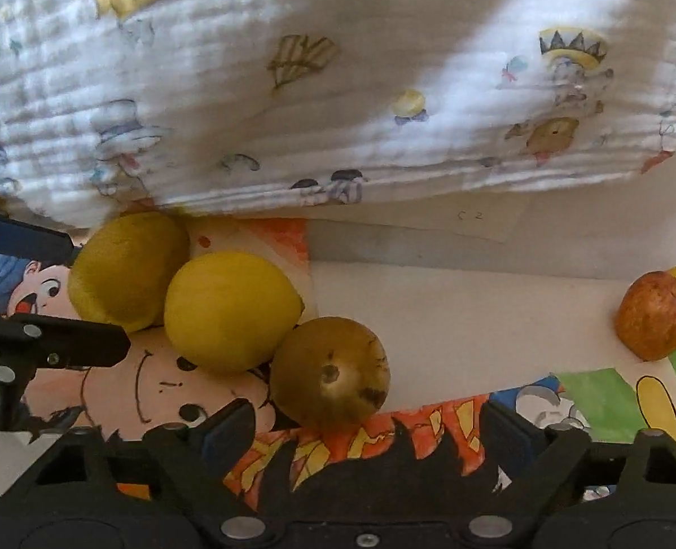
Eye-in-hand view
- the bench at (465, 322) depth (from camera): 247 mm
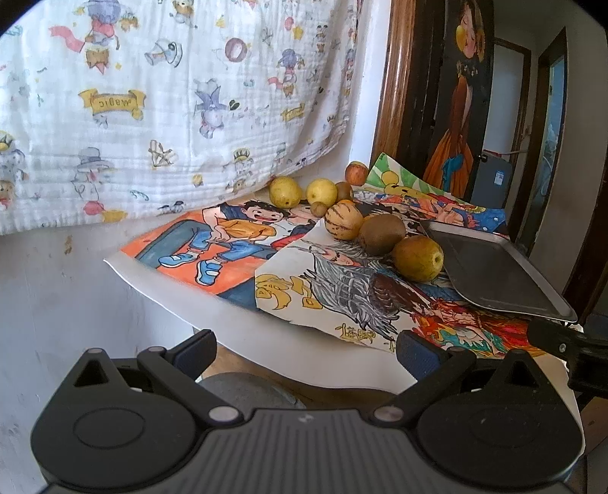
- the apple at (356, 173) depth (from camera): 721 mm
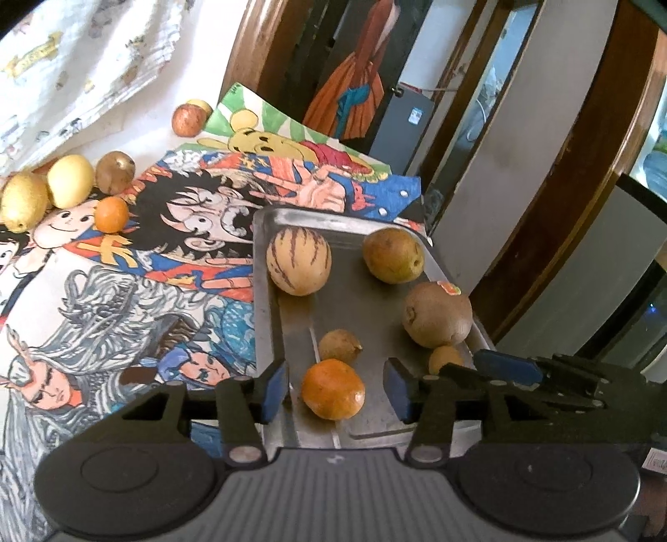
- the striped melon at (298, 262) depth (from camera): 220 mm
